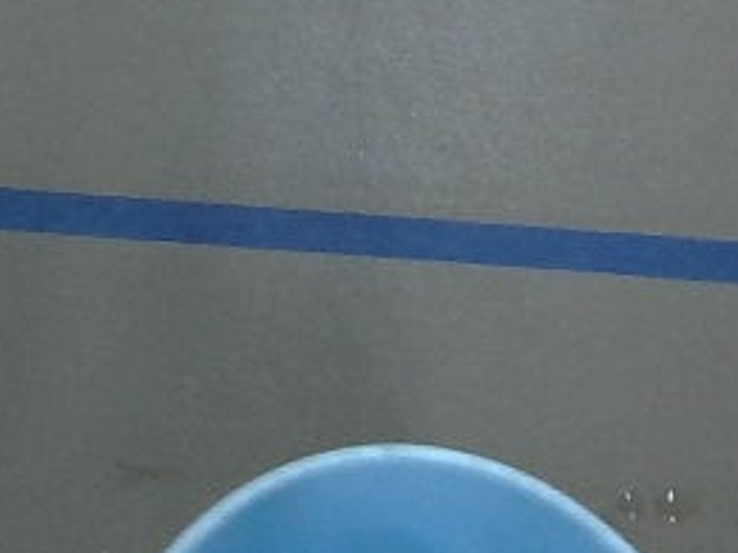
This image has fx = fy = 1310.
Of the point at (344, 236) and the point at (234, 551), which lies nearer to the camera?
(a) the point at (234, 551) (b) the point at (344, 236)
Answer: a
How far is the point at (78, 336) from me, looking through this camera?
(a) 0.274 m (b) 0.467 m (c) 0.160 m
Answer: a
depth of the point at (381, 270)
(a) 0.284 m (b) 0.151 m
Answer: a
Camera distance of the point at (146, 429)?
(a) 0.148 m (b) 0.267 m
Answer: b
